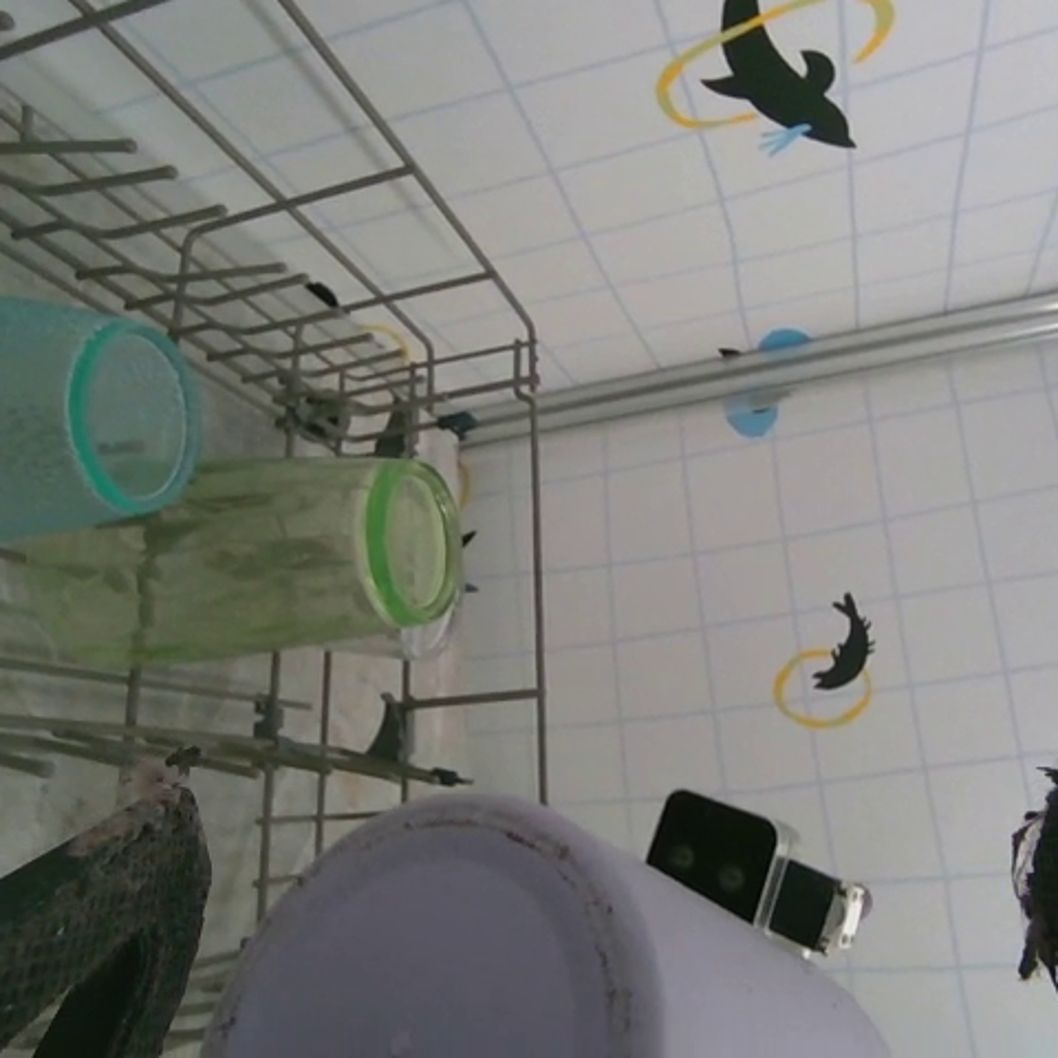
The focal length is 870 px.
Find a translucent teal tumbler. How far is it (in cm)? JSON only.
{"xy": [18, 422], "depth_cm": 21.3}
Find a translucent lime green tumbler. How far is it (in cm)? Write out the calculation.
Location: (241, 554)
Edge pixels: (229, 462), (241, 656)
Span in the image = √((241 − 229)² + (656 − 462)²) = 194 px
True span ≈ 7.1 cm
Depth = focal length × true span ÷ span in the image = 870 × 7.1 ÷ 194 = 31.8 cm
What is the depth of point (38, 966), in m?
0.07
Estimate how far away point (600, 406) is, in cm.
82.2
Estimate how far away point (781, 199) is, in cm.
58.4
